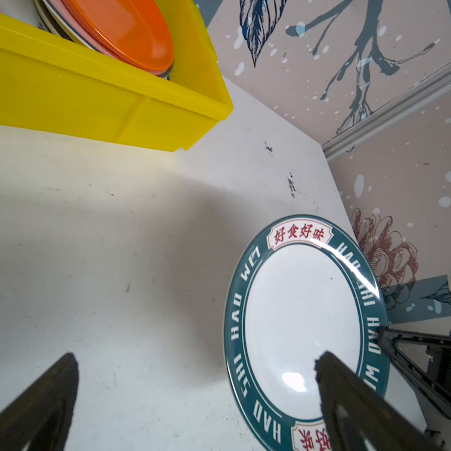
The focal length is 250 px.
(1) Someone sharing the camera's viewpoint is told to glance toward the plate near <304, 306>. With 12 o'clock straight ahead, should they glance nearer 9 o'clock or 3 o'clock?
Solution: 3 o'clock
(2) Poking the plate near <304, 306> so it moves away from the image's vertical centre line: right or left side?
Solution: left
